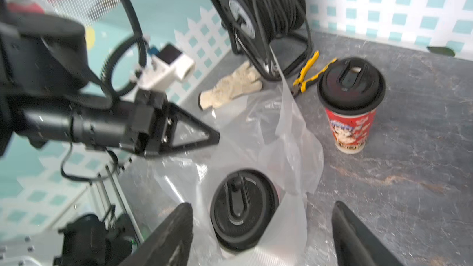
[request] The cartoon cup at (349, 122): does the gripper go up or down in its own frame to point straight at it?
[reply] Down.
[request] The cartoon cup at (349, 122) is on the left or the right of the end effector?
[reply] Right.
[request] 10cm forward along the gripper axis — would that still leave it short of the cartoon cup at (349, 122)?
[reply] Yes.
